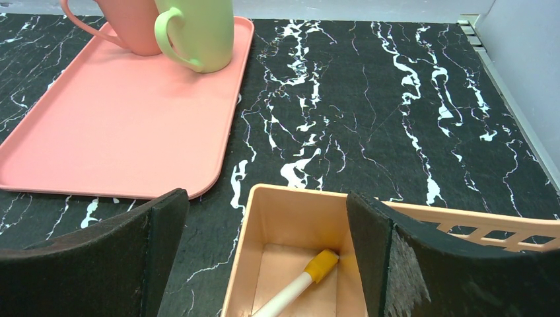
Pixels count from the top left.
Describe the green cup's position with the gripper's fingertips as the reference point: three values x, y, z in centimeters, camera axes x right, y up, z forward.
[-8.3, 16.2, 14.5]
